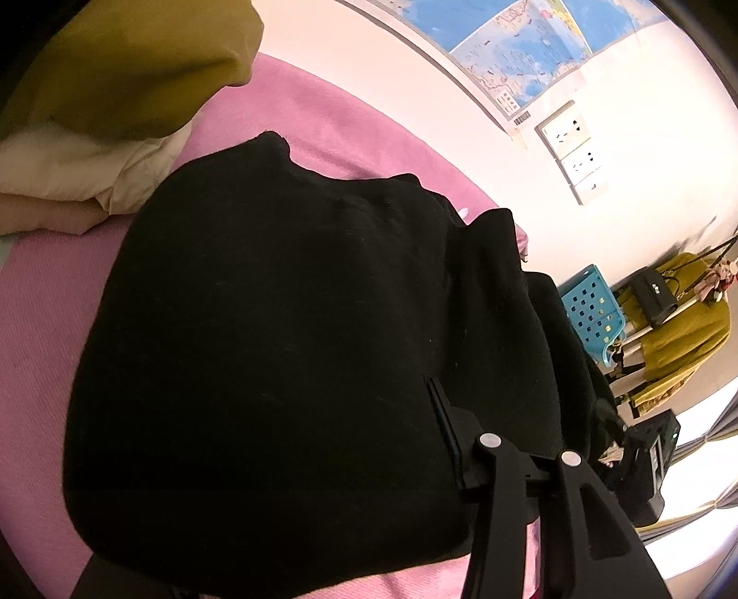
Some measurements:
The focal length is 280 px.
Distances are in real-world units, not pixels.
point-to-point distance point x=550, y=170–point x=455, y=246: 36.7 centimetres
viewer distance to point x=384, y=155: 30.7 centimetres
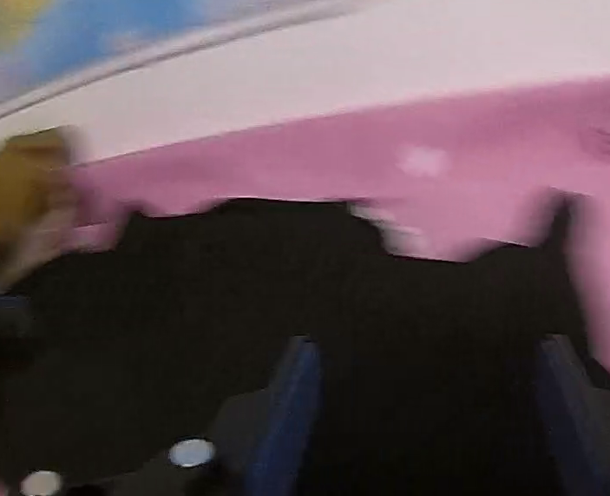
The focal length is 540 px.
point-to-point distance point x=491, y=238–point x=393, y=179: 16.5 centimetres
viewer distance to point x=163, y=57: 50.6 centimetres
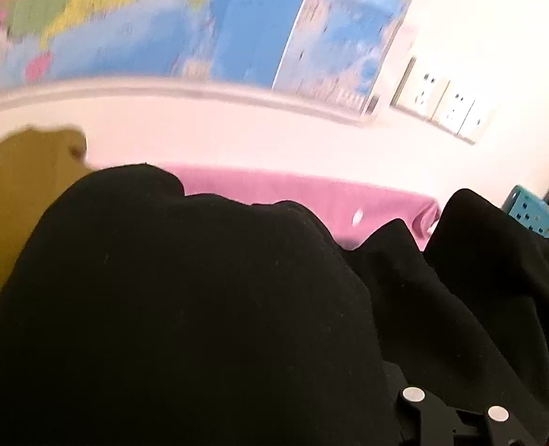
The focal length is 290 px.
point-to-point distance point x=373, y=154–point x=419, y=68: 16.2 centimetres
viewer distance to point x=419, y=68: 35.1 centimetres
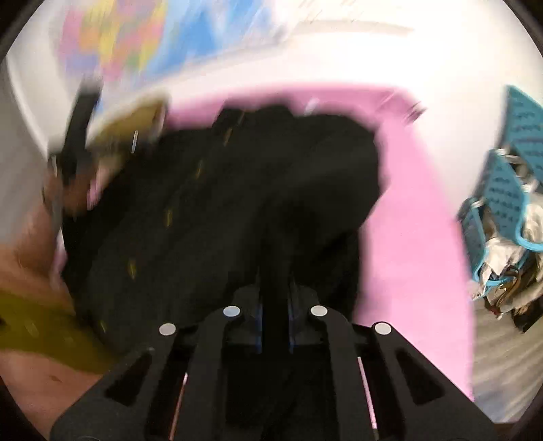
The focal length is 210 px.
point-to-point distance point x=256, y=328–point x=228, y=54: 50.9 centimetres
viewer distance to point x=209, y=94: 44.1 centimetres
